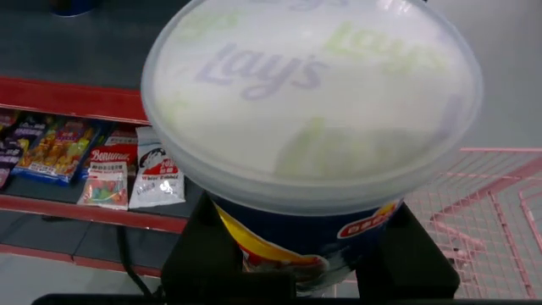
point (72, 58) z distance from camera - 14 inches.
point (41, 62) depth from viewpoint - 14 inches.
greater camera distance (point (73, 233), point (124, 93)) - Point (73, 233).
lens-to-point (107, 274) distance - 41 inches.
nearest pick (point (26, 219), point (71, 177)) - Point (71, 177).
